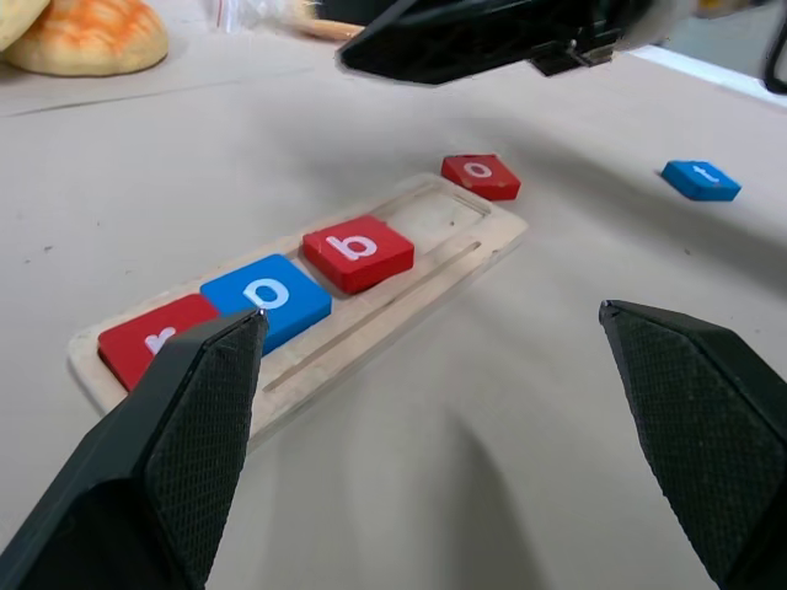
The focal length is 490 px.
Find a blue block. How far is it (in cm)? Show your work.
Pixel: (697, 181)
Edge pixels: (670, 161), (729, 201)
Size in pixels = √((729 - 670)² + (201 - 161)²) = 71 px
Real size ≈ 4.3 cm
Depth = focal length · real size / size in pixels = 490 · 4.3 / 71 = 29.7 cm
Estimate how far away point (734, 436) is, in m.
0.07
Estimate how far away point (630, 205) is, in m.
0.28
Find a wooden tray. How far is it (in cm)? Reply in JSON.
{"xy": [458, 230], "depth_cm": 22.0}
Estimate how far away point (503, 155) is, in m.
0.30
